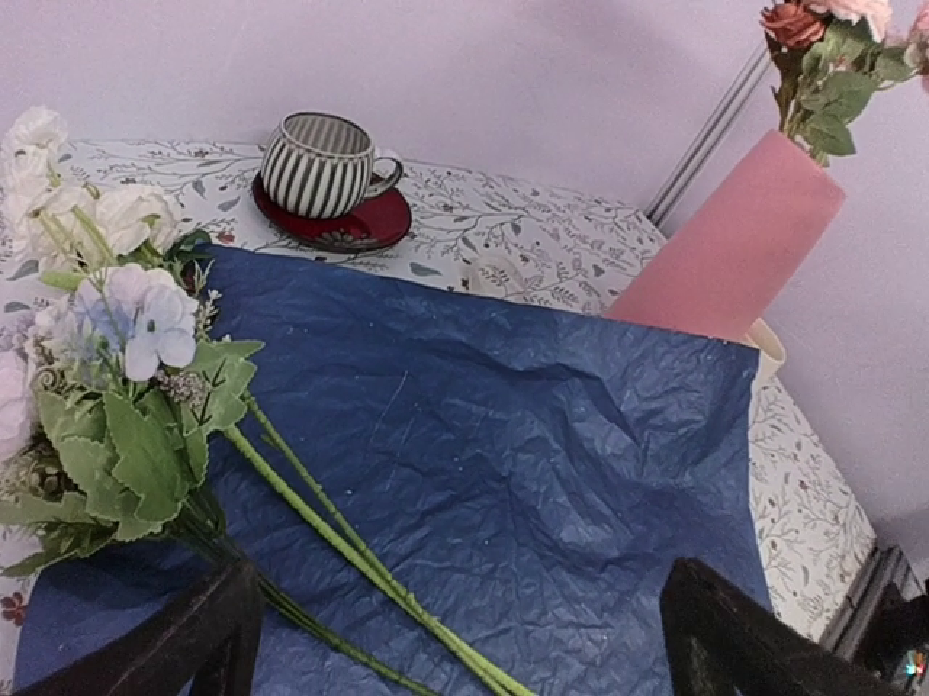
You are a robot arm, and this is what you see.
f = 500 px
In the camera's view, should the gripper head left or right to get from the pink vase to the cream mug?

Left

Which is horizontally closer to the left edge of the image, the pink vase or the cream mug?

The cream mug

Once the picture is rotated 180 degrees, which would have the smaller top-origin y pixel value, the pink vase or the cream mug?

The pink vase

